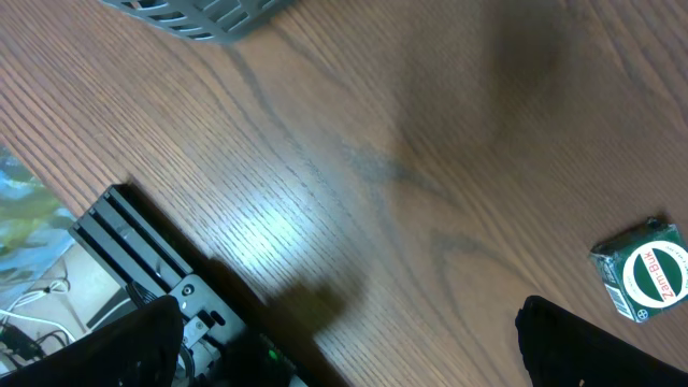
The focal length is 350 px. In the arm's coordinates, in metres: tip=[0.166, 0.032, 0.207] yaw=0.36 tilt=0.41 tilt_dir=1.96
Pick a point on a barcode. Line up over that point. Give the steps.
Barcode: pixel (617, 297)
Where the gripper would land: (349, 218)
Gap right in the image ≈ 0.231 m
Gap up in the image ≈ -0.062 m
Image right, in the arm's axes = (cos(yaw), sin(yaw)) = (cos(0.36), sin(0.36)) = (0.936, 0.352)
Image up, in the arm's axes = (-sin(yaw), cos(yaw)) = (-0.352, 0.936)
Move = gap right × image right + gap up × image up = 0.231 × (0.936, 0.352) + (-0.062) × (-0.352, 0.936) = (0.238, 0.023) m
New position = tip + move = (0.166, 0.032) + (0.238, 0.023) = (0.404, 0.055) m
Length of the move = √(0.238² + 0.023²) = 0.239 m
Lined up to begin with (within 0.02 m)? 0.239 ≥ 0.02, so no
